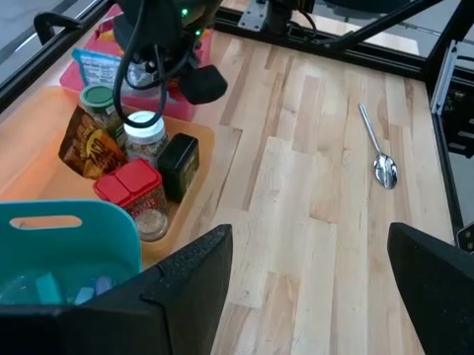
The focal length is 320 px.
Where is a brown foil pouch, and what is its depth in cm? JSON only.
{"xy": [88, 151], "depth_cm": 37.5}
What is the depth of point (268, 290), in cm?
40.0
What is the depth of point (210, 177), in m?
0.485
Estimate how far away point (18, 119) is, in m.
0.478
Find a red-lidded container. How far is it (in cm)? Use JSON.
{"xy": [134, 187], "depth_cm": 35.8}
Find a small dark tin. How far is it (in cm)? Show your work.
Position in the image: (179, 164)
Edges: (165, 189), (191, 136)
Size in the image = √((191 − 165)² + (189 − 136)²) = 59 px
Physical size ≈ 7.6 cm
Depth = focal length × physical size / size in the image = 320 × 7.6 / 59 = 41.2 cm
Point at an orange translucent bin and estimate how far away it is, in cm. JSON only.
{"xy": [34, 148], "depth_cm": 45.8}
